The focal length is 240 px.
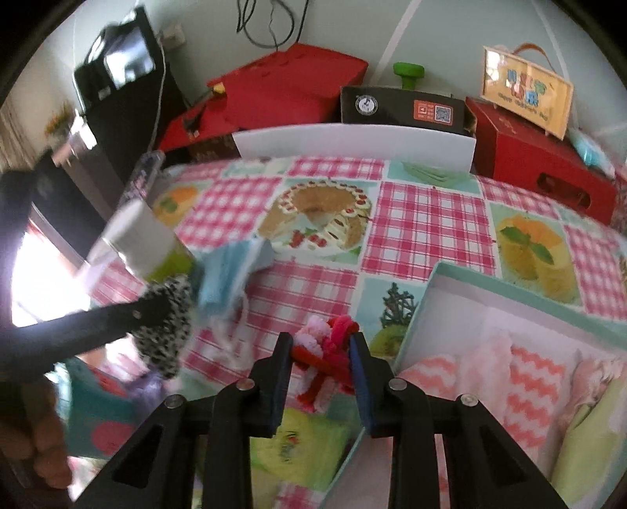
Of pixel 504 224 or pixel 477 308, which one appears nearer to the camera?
pixel 477 308

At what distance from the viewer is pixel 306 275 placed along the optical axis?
20.5cm

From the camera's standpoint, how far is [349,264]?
0.20 m

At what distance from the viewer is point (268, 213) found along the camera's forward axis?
0.26m

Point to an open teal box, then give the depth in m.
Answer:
[435, 309], 0.161 m

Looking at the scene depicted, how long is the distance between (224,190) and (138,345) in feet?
0.79

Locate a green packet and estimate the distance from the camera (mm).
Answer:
(298, 443), 111 mm

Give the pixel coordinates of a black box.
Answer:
(404, 108)

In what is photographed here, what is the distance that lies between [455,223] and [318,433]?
214mm

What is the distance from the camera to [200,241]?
0.853 feet

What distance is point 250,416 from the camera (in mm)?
65

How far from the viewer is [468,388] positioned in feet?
0.35

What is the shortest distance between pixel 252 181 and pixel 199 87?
0.63 meters

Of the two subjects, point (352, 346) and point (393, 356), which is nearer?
point (352, 346)

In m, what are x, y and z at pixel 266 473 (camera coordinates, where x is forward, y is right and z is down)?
(0.119, -0.035, 0.133)

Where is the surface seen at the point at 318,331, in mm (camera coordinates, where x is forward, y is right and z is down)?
(120, 0, 28)

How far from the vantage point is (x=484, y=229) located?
0.638 ft

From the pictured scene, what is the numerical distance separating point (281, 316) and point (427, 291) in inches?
4.38

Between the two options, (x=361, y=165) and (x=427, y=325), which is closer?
(x=427, y=325)

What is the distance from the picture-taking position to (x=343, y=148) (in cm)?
32.6
